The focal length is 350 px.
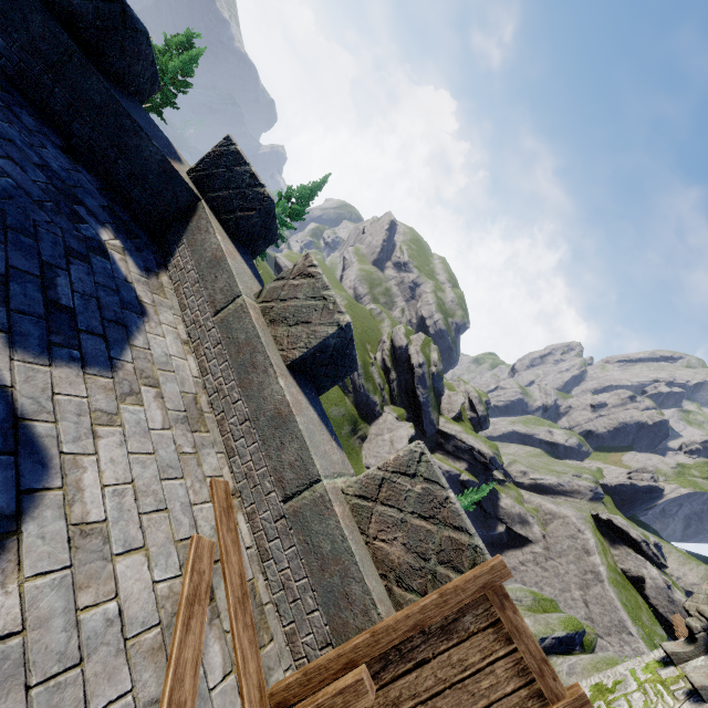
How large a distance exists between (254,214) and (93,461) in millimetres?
4252

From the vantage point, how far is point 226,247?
5402 millimetres

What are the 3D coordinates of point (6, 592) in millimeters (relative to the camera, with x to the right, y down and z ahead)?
(-1983, 1359, 2018)

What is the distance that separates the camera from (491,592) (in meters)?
2.81

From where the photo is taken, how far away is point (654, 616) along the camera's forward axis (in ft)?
154

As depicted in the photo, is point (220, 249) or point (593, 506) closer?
point (220, 249)

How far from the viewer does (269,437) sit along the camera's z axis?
160 inches

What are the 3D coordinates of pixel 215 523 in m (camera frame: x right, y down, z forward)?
(-1.38, 1.69, 3.53)

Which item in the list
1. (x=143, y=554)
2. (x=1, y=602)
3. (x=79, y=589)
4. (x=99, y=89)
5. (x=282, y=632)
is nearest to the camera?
(x=1, y=602)

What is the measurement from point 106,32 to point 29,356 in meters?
5.11

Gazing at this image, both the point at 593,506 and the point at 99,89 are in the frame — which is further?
the point at 593,506

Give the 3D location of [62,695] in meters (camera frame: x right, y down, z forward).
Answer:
(-1.61, 1.88, 1.95)

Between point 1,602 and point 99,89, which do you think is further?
point 99,89

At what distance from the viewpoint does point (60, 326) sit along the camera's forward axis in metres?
3.36

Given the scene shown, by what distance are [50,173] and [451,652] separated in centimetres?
689

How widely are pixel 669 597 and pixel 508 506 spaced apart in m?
21.7

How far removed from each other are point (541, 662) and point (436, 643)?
0.76 meters

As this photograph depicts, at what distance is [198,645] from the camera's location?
105 inches

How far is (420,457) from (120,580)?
106 inches

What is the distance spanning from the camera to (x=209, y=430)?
4.31 m

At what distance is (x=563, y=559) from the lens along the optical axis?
171ft

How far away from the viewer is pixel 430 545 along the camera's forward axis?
3.41 metres

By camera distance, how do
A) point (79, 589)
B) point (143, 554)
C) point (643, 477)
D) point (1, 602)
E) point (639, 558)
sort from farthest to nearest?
point (643, 477) → point (639, 558) → point (143, 554) → point (79, 589) → point (1, 602)
